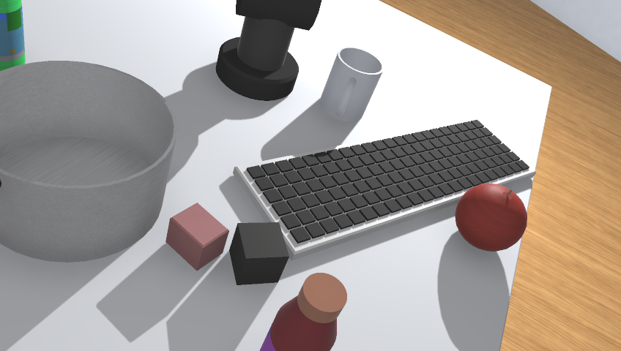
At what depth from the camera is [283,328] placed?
35.3cm

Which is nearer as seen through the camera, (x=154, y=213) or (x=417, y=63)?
(x=154, y=213)

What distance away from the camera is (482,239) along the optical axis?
594 millimetres

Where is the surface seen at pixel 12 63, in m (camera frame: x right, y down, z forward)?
(-0.342, -0.128, 0.607)

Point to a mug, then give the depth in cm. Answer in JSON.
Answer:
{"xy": [351, 83], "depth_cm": 68.2}

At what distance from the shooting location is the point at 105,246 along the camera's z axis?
0.463 meters

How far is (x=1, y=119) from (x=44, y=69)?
6.0 cm

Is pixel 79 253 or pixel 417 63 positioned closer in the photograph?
pixel 79 253

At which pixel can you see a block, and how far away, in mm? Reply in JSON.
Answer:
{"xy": [196, 236], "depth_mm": 472}

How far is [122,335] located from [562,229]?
176.2 centimetres

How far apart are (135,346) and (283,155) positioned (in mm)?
298

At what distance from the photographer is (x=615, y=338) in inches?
60.64

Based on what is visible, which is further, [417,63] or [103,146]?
[417,63]

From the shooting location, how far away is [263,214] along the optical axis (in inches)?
21.99

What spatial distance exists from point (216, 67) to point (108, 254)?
34.2 cm

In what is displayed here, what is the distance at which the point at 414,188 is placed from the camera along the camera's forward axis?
25.64 inches

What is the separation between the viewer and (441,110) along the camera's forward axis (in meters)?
0.849

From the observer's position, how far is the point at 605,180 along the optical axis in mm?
2193

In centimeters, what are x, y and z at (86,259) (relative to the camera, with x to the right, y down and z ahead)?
(-19.6, 7.4, 46.3)
